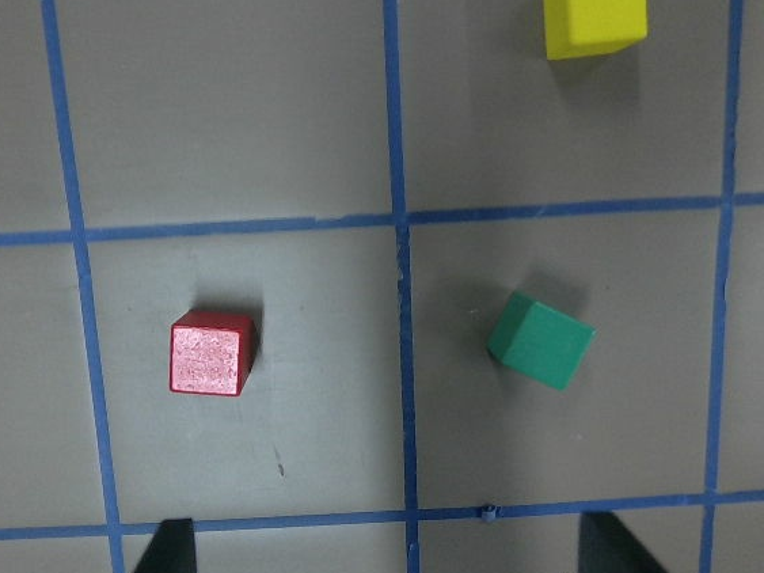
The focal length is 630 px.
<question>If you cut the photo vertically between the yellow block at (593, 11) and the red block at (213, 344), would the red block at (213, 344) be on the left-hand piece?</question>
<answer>yes</answer>
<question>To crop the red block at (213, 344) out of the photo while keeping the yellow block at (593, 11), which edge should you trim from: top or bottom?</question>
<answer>bottom</answer>
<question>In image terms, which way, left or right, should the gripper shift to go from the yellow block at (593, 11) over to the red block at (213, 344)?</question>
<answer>left</answer>
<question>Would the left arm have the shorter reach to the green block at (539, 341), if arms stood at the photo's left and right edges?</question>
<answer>no</answer>
